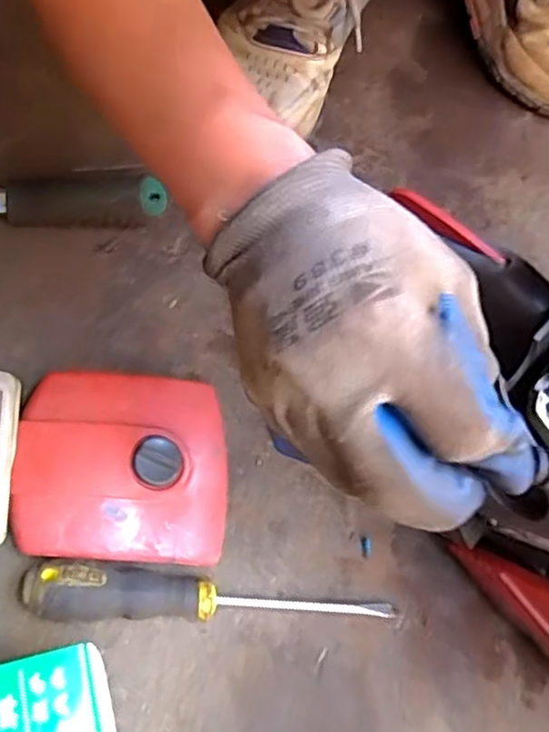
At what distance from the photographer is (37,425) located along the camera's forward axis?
33.3 centimetres

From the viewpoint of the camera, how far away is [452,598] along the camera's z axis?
361 millimetres

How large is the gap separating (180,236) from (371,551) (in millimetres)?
229

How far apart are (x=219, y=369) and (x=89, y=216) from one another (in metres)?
0.136

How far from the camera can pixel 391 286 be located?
0.187 metres

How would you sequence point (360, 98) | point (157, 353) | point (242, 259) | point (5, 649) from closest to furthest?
point (242, 259) < point (5, 649) < point (157, 353) < point (360, 98)

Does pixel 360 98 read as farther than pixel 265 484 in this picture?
Yes

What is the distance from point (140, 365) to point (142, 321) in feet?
0.098

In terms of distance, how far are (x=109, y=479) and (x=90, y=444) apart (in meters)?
0.022

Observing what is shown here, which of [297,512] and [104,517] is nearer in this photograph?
[104,517]

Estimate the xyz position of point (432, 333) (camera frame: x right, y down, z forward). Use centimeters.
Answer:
(4.3, -1.1, 18.6)

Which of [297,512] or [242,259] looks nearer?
[242,259]

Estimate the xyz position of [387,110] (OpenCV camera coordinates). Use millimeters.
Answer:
(88, -209, 506)

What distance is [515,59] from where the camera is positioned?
50.8cm

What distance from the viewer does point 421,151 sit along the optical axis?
495 mm

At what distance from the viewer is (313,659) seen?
0.335 metres

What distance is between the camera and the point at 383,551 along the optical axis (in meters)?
0.364

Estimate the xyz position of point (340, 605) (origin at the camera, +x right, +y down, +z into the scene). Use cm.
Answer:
(2.9, 12.0, 34.4)

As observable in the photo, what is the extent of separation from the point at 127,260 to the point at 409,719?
29.7cm

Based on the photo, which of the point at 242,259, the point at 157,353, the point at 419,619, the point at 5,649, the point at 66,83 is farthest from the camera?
the point at 66,83

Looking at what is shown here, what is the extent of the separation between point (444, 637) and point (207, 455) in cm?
14.9

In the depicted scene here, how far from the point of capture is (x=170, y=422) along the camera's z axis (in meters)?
0.355

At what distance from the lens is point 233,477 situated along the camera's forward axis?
36.4cm
